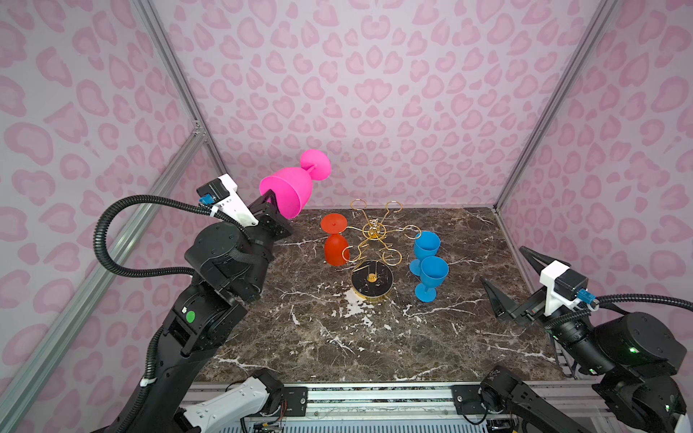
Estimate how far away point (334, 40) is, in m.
0.785
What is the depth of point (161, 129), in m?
0.782
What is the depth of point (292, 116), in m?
0.947
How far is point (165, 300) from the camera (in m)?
0.802
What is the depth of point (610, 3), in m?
0.690
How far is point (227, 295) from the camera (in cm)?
36.8
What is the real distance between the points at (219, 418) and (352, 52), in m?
0.968
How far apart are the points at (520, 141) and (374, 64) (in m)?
0.622
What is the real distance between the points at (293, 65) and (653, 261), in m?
1.084
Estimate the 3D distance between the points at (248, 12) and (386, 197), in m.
0.790
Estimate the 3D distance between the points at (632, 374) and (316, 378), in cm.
69.0
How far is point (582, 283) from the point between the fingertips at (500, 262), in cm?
14.7
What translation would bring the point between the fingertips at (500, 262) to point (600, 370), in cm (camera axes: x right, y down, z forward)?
8.7, 14.4, -10.9
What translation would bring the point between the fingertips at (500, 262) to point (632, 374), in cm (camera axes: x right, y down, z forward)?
10.5, 13.5, -13.8
